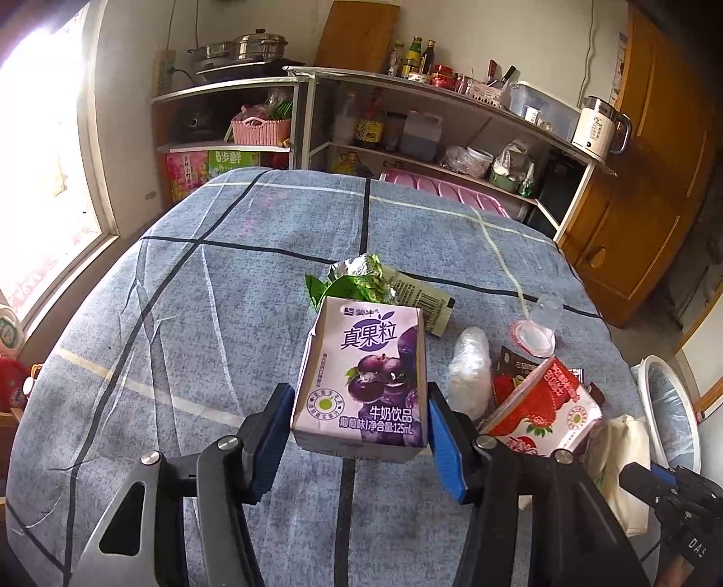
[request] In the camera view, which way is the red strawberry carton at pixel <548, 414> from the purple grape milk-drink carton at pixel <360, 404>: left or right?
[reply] right
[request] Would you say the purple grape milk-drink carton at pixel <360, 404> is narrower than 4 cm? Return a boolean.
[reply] False
